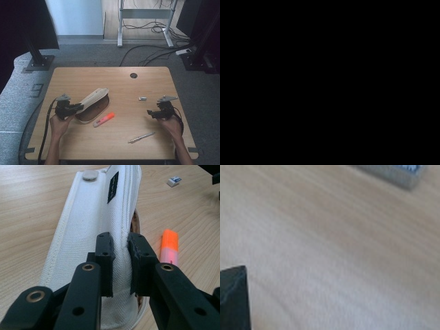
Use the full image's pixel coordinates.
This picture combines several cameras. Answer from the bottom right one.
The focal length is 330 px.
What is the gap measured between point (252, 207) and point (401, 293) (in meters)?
0.084

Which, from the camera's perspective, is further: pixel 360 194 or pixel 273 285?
pixel 360 194

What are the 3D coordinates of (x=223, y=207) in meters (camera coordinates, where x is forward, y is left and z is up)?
(0.164, 0.053, 0.020)

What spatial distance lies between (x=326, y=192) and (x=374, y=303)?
0.063 m

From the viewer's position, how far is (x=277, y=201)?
16.4 centimetres

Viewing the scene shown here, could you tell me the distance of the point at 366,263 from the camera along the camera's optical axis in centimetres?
14.4

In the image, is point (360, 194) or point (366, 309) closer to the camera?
point (366, 309)

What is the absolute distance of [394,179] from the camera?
0.165 meters

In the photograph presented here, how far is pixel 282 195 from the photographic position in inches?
6.55

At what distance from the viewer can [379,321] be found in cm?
13.0

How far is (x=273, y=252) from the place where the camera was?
0.491ft

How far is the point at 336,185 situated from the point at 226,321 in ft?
0.347

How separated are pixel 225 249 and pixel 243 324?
2.78 inches

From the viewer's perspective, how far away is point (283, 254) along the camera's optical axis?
0.488ft

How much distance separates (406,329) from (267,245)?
0.072 meters

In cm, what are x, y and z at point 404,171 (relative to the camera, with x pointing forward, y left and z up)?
(15.8, -3.6, 3.6)

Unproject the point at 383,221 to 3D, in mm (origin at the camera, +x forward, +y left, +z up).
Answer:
(155, -26, 12)

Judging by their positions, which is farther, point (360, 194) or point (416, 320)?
point (360, 194)

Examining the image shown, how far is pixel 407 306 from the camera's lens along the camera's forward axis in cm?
13.3

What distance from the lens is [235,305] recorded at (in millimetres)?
84

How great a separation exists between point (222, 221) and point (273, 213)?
0.025m
